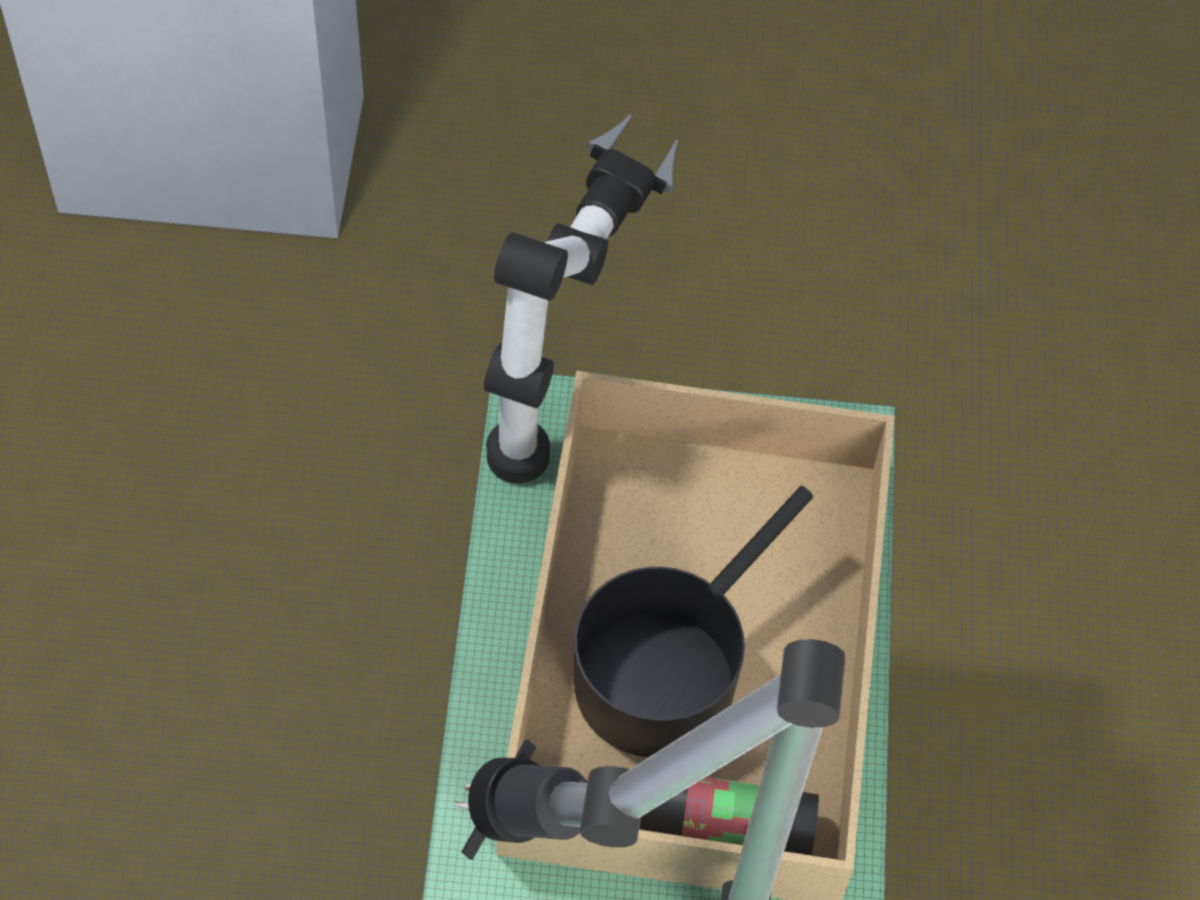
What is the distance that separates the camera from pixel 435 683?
11.752 feet

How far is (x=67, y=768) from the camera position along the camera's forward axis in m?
3.48

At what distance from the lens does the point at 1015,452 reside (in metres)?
3.84

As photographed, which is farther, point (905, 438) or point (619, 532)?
point (905, 438)

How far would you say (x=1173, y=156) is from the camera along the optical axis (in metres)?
4.19

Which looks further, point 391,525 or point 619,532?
point 391,525

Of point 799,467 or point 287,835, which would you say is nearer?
point 799,467

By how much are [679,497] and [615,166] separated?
443 mm

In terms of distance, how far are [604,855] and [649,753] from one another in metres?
0.15

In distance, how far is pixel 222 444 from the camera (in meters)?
3.79

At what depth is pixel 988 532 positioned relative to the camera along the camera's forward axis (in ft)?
12.34

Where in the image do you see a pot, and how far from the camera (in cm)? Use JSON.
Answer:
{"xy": [664, 647], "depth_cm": 275.8}

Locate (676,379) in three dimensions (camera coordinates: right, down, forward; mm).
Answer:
(132, -122, 3895)

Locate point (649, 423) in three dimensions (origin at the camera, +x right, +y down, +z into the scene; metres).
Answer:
(0.063, -0.034, 2.889)

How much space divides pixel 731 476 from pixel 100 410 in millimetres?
1378

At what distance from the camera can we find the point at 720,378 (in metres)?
3.90

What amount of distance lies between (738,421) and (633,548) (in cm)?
20.9

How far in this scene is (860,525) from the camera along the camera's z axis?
2.86 meters
